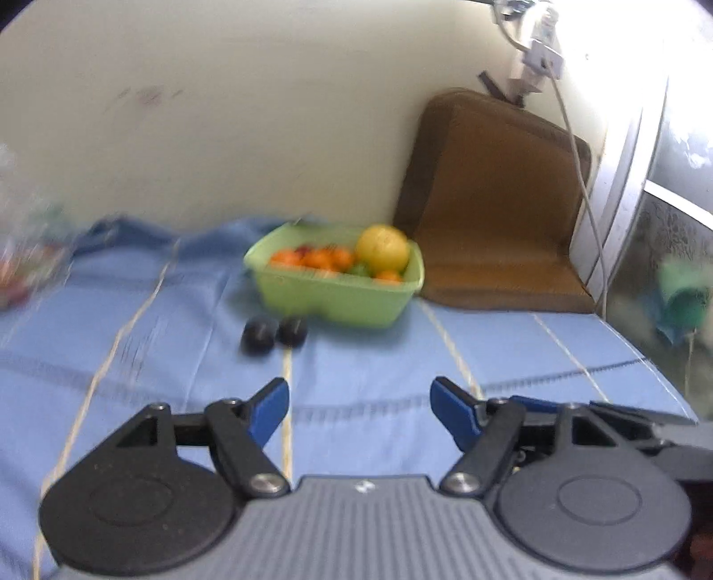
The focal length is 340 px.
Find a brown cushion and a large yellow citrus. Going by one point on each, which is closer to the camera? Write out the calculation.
Brown cushion: at (495, 205), depth ≈ 45.7 cm
Large yellow citrus: at (382, 248), depth ≈ 36.6 cm
Compare the depths: 36.6 < 45.7
Answer: large yellow citrus
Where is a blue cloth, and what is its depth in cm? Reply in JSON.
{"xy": [379, 357], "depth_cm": 28.2}
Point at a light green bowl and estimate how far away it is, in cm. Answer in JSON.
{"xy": [334, 297], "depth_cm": 29.9}
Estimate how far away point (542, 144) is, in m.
0.418
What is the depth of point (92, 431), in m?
0.154
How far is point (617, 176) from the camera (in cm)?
46.4
